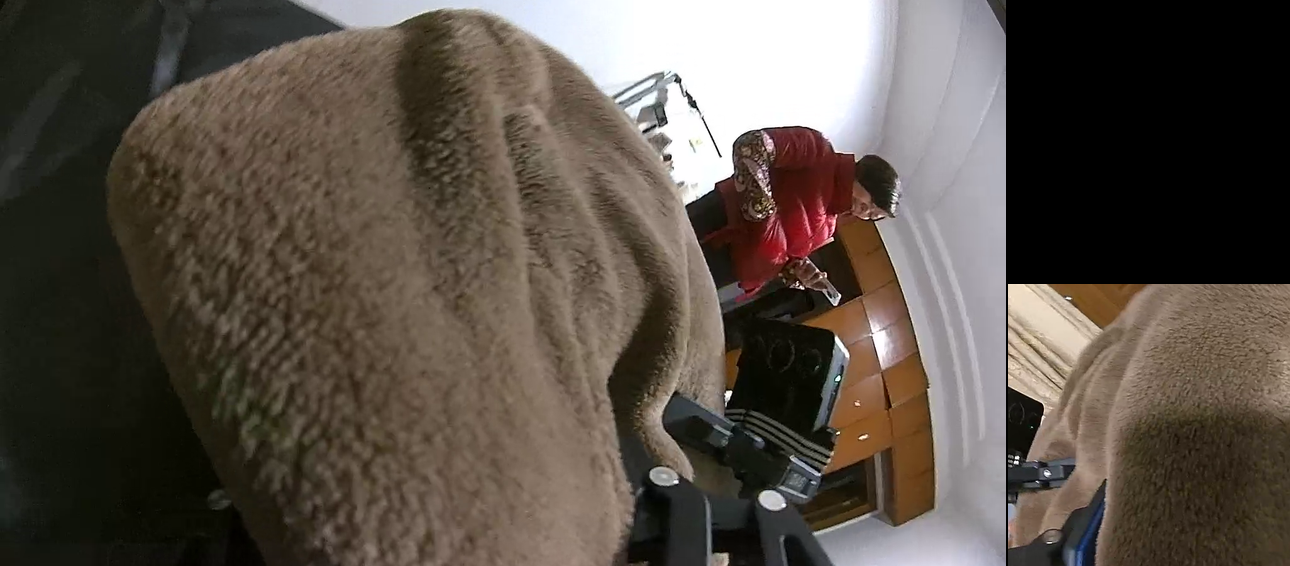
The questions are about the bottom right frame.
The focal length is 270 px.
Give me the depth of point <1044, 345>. about 89 centimeters
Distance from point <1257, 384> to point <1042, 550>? about 8 centimeters
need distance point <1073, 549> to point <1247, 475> about 6 centimeters
